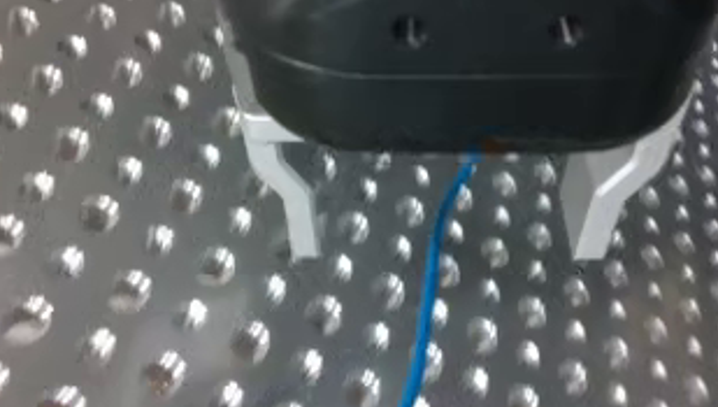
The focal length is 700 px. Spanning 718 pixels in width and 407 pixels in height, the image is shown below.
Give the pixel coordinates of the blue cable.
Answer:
(426,310)

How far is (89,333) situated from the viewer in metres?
0.148

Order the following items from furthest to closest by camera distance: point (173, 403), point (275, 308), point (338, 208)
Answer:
point (338, 208)
point (275, 308)
point (173, 403)

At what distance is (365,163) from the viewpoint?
20.6cm

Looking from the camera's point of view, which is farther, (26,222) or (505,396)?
(505,396)

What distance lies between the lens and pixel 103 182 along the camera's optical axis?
0.169 metres

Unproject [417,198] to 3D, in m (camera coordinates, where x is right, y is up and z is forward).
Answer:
(0.017, 0.001, 0.206)

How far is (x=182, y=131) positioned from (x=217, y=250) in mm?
36

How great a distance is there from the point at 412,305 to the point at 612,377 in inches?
2.51

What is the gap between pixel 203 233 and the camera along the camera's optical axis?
172 mm

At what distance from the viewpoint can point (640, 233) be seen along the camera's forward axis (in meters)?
0.239

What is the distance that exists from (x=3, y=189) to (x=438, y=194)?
0.114 meters

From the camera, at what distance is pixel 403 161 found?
21.2 cm

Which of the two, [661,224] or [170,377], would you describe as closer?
[170,377]

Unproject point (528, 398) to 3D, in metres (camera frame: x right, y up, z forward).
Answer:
(0.044, -0.051, 0.182)

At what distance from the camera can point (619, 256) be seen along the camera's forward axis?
0.228 m

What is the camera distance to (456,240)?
0.669 feet

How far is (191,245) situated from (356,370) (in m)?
0.049
